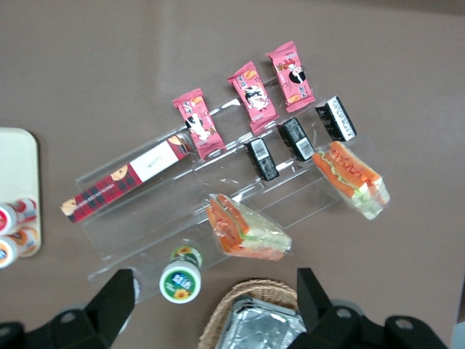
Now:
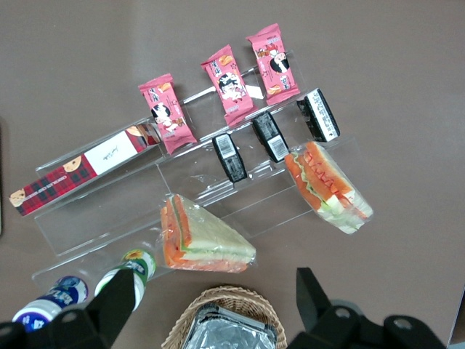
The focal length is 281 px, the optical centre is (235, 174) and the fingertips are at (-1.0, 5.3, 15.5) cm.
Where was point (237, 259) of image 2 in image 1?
[277, 248]
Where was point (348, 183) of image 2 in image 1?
[375, 172]
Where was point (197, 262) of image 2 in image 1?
[250, 249]
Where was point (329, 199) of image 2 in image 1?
[361, 186]
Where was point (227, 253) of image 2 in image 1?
[271, 241]
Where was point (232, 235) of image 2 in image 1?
[272, 226]
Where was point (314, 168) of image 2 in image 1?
[341, 163]
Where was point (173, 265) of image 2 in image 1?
[231, 252]
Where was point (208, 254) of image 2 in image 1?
[258, 241]
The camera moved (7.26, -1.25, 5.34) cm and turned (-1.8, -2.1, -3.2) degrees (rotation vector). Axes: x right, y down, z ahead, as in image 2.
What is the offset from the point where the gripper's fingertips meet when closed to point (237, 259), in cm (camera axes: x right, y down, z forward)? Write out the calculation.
Match in image 1: (277, 248)
Lens distortion: small
Without the rotation = (277, 248) rotated by (1.8, 2.1, 3.2) degrees = (283, 242)
Parallax in x = 283 - 237 = 46 px
Pixels from centre = 283 - 235 = 48 px
Depth = (focal length · move right - pixels from centre · move ahead) / parallax = (281 · 7.26 - 48 · 5.34) / 46 = (2040.06 - 256.32) / 46 = 1783.74 / 46 = 38.8 cm
Right of the camera = (x - centre x) · depth / focal length = (237 - 235) · 38.8 / 281 = 0.3 cm
Down from the camera = (y - centre y) · depth / focal length = (259 - 174) · 38.8 / 281 = 11.7 cm
Offset = (right, down, depth) - fingertips = (0.3, 11.7, 38.8) - (-1.0, 5.3, 15.5) = (1.3, 6.4, 23.3) cm
Is that point where the fingertips would close? no
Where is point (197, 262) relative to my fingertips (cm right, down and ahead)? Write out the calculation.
Match in image 1: (250, 249)
Lens distortion: small
Without the rotation = (250, 249) rotated by (1.8, 2.1, 3.2) degrees = (256, 241)
Parallax in x = 256 - 197 = 59 px
Pixels from centre = 256 - 235 = 21 px
Depth = (focal length · move right - pixels from centre · move ahead) / parallax = (281 · 7.26 - 21 · 5.34) / 59 = (2040.06 - 112.14) / 59 = 1927.92 / 59 = 32.7 cm
Right of the camera = (x - centre x) · depth / focal length = (197 - 235) · 32.7 / 281 = -4.4 cm
Down from the camera = (y - centre y) · depth / focal length = (262 - 174) · 32.7 / 281 = 10.2 cm
Offset = (right, down, depth) - fingertips = (-4.4, 10.2, 32.7) - (-1.0, 5.3, 15.5) = (-3.4, 4.9, 17.2) cm
Is that point where the fingertips would close? no
